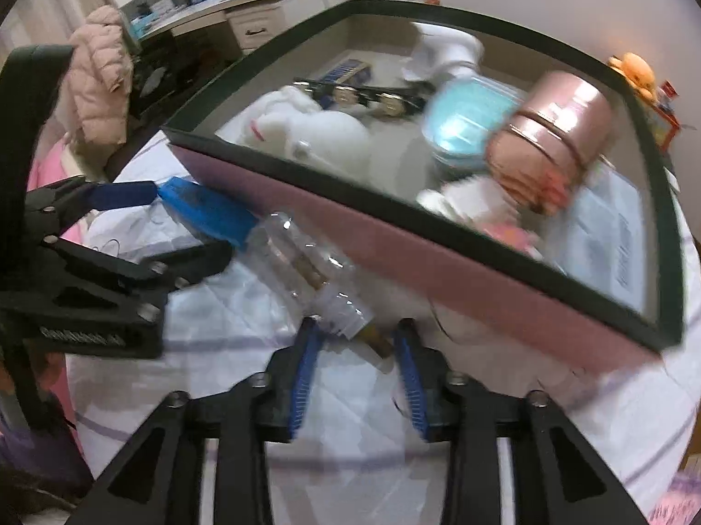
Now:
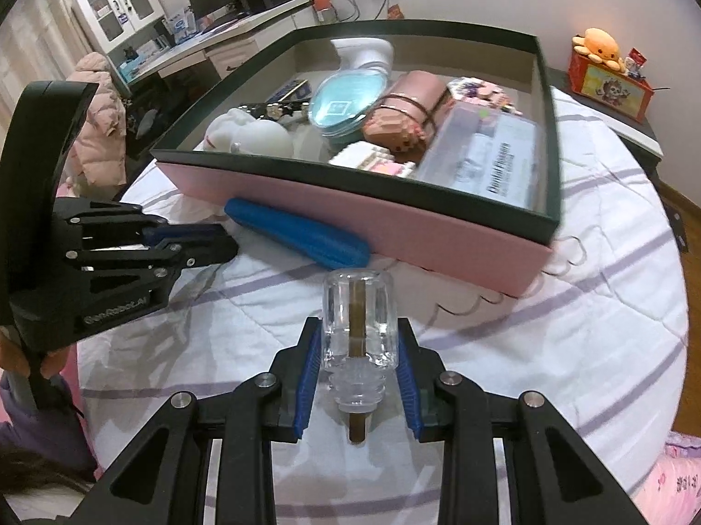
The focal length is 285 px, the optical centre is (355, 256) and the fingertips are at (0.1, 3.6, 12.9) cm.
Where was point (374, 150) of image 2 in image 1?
[505, 201]
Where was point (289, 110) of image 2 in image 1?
[364, 99]
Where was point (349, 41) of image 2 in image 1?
[437, 29]
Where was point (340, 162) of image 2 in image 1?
[456, 205]
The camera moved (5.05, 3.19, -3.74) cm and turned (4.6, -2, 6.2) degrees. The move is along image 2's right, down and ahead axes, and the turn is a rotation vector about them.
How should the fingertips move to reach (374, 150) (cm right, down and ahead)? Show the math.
In image 1: (505, 201)
Lens distortion: too large to triangulate
Depth ≈ 14.7 cm
Right of the camera ≈ 1.1 cm
Down from the camera ≈ -5.7 cm
From the fingertips = (right, down, depth) − fingertips = (1.1, -5.7, 14.7) − (0.1, 3.6, 12.9) = (1.0, -9.3, 1.8) cm
Between the fingers? no
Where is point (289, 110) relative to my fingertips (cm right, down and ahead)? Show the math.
In image 1: (364, 99)
Lens distortion: too large to triangulate
Depth ≈ 21.3 cm
Right of the camera ≈ -5.6 cm
Down from the camera ≈ -12.3 cm
From the fingertips = (right, down, depth) − fingertips = (-5.6, -12.3, 21.3) − (0.1, 3.6, 12.9) = (-5.7, -15.9, 8.4) cm
Between the fingers? no
